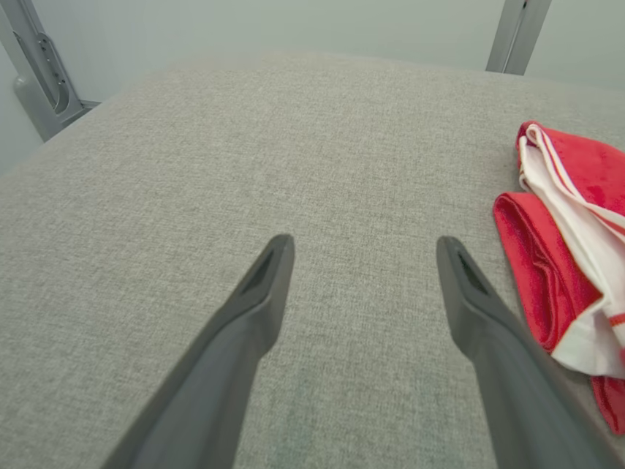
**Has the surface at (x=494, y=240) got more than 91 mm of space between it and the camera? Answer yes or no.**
yes

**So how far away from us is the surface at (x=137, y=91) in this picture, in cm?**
It's about 34.9 cm away.

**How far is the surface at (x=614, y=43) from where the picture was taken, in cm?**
I'd say 53.4 cm.

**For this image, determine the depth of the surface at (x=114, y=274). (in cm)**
That's 18.4 cm.

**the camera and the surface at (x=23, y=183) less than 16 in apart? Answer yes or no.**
yes

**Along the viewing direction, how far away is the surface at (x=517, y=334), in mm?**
Somewhere near 67 mm.

